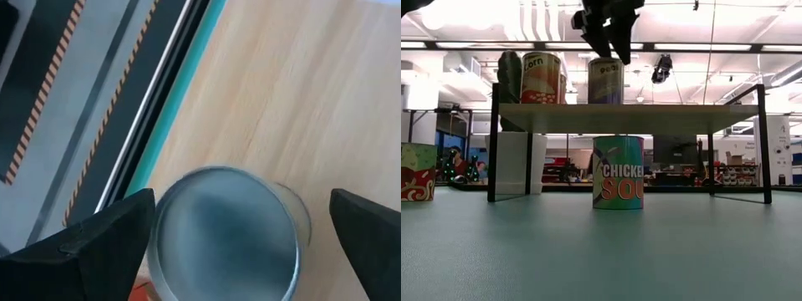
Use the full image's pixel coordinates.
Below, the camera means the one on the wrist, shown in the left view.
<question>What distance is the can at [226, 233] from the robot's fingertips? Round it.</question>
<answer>2 cm in a straight line.</answer>
